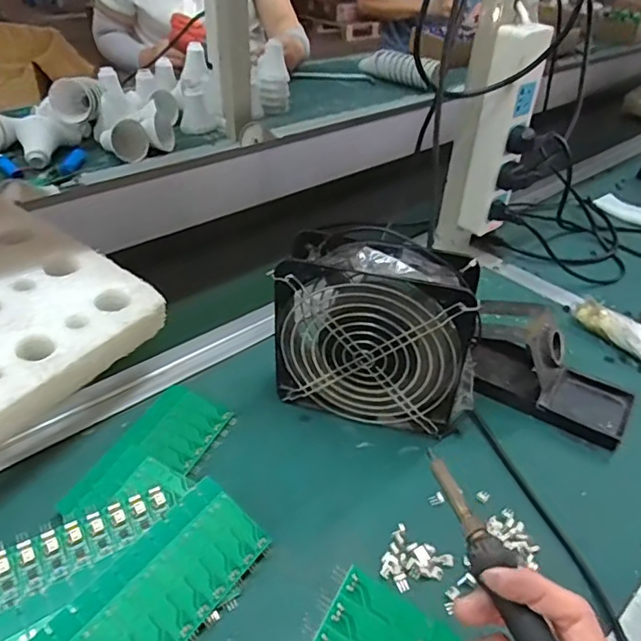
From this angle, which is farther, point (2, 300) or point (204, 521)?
point (2, 300)

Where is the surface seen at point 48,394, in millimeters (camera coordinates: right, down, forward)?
(-189, 51, 381)

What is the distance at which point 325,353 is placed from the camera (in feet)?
1.442

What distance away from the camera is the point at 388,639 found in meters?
0.246

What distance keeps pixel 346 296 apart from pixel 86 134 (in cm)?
76.2

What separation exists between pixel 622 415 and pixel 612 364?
0.280 ft

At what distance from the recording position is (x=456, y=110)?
2.052ft

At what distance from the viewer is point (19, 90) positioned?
167.9 cm

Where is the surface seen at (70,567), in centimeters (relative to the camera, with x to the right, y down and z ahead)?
(-15.7, 15.5, 34.6)

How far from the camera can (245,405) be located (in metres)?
0.487

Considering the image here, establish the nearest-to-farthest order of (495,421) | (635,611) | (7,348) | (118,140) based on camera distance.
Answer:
(635,611) → (7,348) → (495,421) → (118,140)

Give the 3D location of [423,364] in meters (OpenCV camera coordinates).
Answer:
(0.078, 0.034, 0.420)

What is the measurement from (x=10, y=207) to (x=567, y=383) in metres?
0.545

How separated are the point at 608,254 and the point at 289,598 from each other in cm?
60.5

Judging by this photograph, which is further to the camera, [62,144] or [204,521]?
[62,144]

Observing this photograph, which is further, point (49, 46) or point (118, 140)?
point (49, 46)

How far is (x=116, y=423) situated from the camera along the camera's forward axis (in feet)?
1.519

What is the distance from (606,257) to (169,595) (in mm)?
655

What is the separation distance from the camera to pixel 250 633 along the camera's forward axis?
33.8cm

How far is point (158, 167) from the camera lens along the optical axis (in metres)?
0.918

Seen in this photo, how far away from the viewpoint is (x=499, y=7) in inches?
21.64

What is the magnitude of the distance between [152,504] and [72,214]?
39.3 cm

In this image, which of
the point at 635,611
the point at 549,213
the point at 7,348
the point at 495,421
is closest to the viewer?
the point at 635,611
